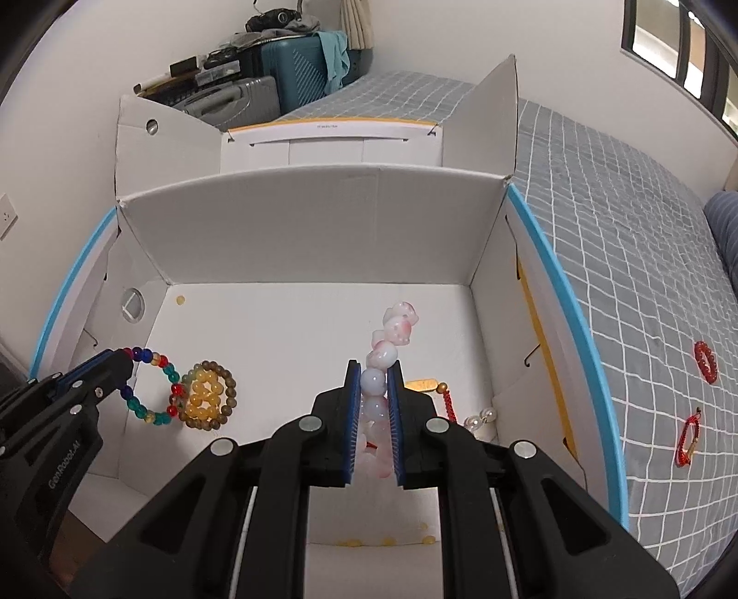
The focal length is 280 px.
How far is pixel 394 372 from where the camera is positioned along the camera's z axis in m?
0.111

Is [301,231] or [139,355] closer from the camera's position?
[139,355]

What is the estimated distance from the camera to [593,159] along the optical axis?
1.893 feet

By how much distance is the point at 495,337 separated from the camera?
20.6 cm

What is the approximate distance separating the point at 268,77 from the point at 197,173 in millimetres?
575

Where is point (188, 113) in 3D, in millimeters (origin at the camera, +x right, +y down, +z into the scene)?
(-449, -445, 453)

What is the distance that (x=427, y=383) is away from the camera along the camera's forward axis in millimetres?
206

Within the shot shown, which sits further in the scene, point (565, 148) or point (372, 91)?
point (372, 91)

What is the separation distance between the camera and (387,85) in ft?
2.611

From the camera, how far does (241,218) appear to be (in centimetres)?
20.0

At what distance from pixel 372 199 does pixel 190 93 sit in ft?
2.552

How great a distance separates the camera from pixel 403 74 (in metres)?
0.847

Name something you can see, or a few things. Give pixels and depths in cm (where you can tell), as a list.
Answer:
- yellow bead bracelet (203,391)
- open white cardboard box (300,221): 20.6 cm
- grey checked bedspread (622,230)
- brown wooden bead bracelet (226,391)

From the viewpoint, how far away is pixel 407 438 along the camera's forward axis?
0.073 meters

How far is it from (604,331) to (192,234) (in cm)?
42.3

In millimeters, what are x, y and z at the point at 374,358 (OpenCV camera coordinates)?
(-1, 25, 119)

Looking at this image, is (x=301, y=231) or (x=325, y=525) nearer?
(x=325, y=525)

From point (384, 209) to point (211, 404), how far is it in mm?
198
